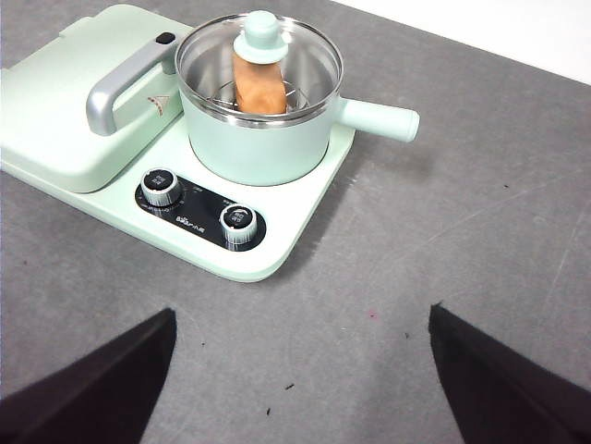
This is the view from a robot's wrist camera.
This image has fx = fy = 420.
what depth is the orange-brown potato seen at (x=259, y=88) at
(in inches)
roughly 15.5 inches
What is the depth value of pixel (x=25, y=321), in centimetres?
roughly 38.3 centimetres
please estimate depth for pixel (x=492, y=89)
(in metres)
roughly 0.644 metres
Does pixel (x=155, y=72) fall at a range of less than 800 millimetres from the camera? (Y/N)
Y
